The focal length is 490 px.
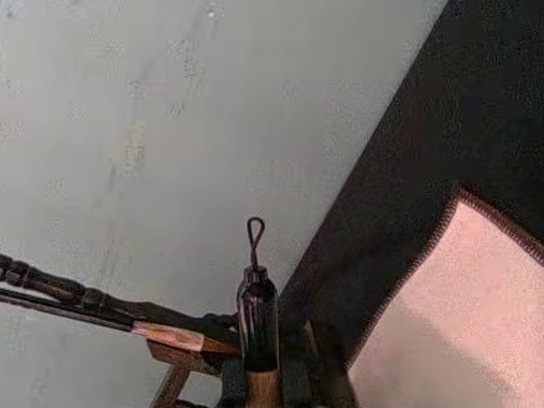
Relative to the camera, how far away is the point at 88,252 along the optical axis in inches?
16.69

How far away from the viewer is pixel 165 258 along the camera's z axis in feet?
1.429

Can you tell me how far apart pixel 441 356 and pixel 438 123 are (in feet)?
0.491

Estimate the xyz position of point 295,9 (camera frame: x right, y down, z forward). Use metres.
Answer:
(0.017, -0.142, 0.360)

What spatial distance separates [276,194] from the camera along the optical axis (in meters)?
0.421

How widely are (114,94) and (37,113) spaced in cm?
6.2

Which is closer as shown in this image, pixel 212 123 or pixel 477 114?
pixel 477 114

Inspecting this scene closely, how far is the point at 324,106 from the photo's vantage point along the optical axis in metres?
0.394

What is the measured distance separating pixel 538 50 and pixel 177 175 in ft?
0.867

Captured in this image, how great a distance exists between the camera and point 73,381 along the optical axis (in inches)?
19.07

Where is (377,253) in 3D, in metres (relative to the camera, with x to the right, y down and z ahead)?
(0.070, 0.033, 0.328)

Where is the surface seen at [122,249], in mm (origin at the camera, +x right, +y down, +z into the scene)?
(-134, 41, 427)

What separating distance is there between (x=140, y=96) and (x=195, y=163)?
0.068m

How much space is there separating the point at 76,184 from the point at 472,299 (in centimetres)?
30.9

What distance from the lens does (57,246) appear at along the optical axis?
1.370ft

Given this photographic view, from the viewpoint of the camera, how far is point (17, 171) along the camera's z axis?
0.385 m

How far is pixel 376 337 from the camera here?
290 millimetres

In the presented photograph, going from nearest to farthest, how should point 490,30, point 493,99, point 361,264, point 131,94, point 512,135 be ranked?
1. point 512,135
2. point 493,99
3. point 490,30
4. point 361,264
5. point 131,94

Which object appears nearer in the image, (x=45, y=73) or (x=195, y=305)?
(x=45, y=73)

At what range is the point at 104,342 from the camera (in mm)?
468

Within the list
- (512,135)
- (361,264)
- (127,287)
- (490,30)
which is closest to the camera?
(512,135)

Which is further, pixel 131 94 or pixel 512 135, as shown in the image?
pixel 131 94

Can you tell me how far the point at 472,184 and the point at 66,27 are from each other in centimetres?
29.1
